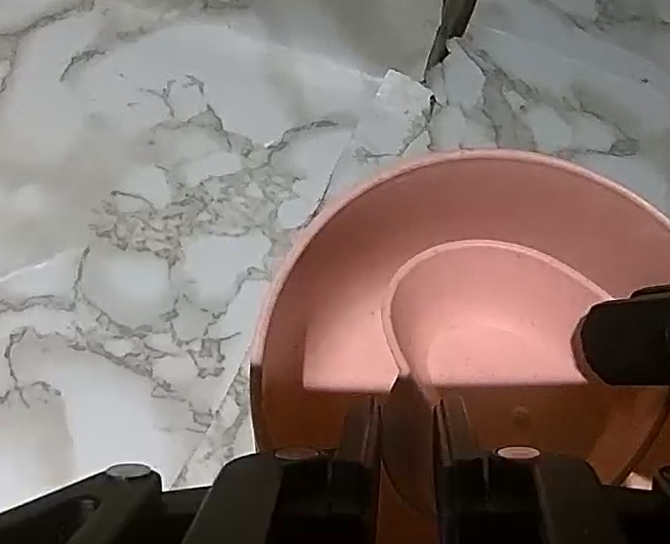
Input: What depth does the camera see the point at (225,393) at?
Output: 0.243 meters
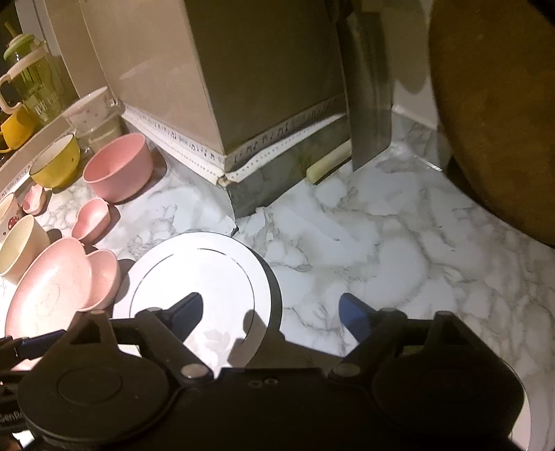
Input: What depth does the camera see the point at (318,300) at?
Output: 0.219 meters
